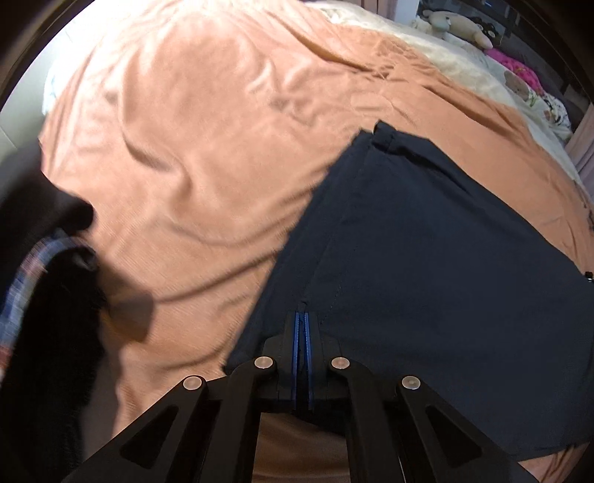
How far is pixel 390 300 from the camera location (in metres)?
0.13

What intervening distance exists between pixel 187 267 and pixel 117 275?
0.213 ft

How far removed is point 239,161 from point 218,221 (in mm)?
62

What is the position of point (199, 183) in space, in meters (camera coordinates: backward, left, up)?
(-0.160, 0.077, 0.058)

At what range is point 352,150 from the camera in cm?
18.8

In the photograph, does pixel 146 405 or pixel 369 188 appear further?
pixel 369 188

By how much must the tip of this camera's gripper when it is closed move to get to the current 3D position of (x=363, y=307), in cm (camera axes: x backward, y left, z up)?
(0.4, -3.8, 0.6)

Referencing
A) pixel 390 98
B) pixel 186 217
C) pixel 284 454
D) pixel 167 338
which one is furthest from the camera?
pixel 390 98

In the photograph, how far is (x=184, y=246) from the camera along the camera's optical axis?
5.35 inches

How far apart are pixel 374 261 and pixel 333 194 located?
0.191 feet

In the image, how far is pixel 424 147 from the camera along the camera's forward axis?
192 millimetres

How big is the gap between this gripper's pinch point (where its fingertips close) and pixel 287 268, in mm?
29

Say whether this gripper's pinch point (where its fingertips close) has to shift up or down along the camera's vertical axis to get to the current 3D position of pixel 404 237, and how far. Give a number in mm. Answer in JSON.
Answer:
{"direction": "up", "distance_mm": 49}

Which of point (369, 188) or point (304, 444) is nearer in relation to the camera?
point (304, 444)

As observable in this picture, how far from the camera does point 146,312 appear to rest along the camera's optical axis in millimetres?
118

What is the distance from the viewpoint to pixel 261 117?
205 millimetres

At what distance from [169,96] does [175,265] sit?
0.20 metres

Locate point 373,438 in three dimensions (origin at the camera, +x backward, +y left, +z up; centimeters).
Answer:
(-4.2, -1.9, -4.6)

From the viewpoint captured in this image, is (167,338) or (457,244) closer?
(167,338)

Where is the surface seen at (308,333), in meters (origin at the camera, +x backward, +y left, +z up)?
(-0.092, -0.004, -0.032)

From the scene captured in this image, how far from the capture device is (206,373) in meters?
0.10

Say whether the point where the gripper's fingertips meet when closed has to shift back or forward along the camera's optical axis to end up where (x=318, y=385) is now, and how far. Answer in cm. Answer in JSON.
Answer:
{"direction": "back", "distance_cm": 6.4}

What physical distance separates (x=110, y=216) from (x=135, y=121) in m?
0.11

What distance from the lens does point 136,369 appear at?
0.10 metres

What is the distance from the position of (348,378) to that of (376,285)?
77mm

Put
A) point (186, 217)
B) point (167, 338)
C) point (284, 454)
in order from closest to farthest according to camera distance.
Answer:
point (284, 454)
point (167, 338)
point (186, 217)

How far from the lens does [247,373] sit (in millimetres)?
69
